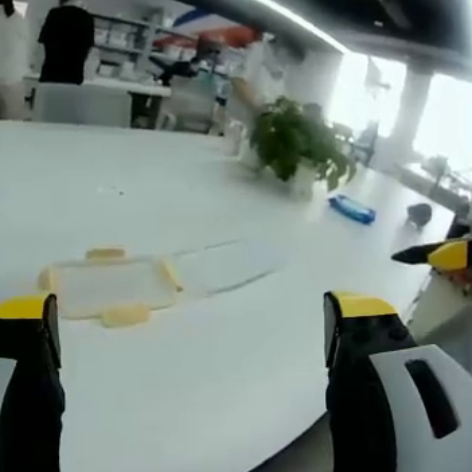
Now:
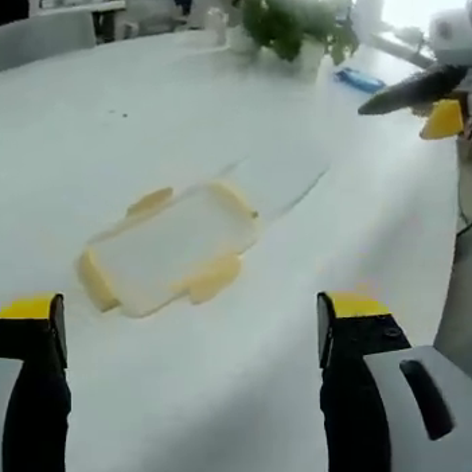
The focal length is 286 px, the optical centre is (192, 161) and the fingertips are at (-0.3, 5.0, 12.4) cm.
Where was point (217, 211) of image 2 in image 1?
[151, 277]
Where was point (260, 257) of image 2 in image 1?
[169, 318]
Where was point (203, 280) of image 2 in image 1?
[115, 314]
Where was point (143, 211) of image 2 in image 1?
[98, 258]
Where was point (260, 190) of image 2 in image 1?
[199, 274]
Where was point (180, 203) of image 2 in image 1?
[128, 264]
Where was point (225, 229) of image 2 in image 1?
[150, 290]
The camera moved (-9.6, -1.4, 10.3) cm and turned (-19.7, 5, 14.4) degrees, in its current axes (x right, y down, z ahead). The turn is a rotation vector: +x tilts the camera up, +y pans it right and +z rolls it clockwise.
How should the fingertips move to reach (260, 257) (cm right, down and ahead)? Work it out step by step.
Match in image 1: (169, 318)
Lens distortion: noticeable, but triangulation still works here
With the camera's turn undone = (169, 318) rotated by (19.7, -5, -14.4) degrees = (172, 212)
Shift in x = 172 - 260 = -88 px
Pixels from centre = 172 - 192 = -20 px
Depth = (focal length * move right - pixels from centre * move ahead) / shift = (286 * (-9.6) - (-20) * 10.3) / (-88) = (-2745.6 - (-206)) / (-88) = -2539.6 / (-88) = 28.9 cm
Right of the camera: about 7.3 cm
Down from the camera: about 10.4 cm
Offset = (right, down, depth) - fingertips = (7.3, 10.4, 28.9) - (-0.3, 5.0, 12.4) = (7.6, 5.4, 16.5) cm
Between the fingers? no
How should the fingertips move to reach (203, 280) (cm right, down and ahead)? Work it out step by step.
Match in image 1: (115, 314)
Lens distortion: noticeable, but triangulation still works here
With the camera's turn undone = (115, 314) rotated by (19.7, -5, -14.4) degrees = (124, 221)
Shift in x = 124 - 203 = -79 px
Pixels from centre = 124 - 192 = -68 px
Depth = (focal length * move right - pixels from centre * move ahead) / shift = (286 * (-9.6) - (-68) * 10.3) / (-79) = (-2745.6 - (-700.4)) / (-79) = -2045.2 / (-79) = 25.9 cm
Right of the camera: about 1.1 cm
Down from the camera: about 11.5 cm
Offset = (right, down, depth) - fingertips = (1.1, 11.5, 25.9) - (-0.3, 5.0, 12.4) = (1.4, 6.5, 13.5) cm
Between the fingers? no
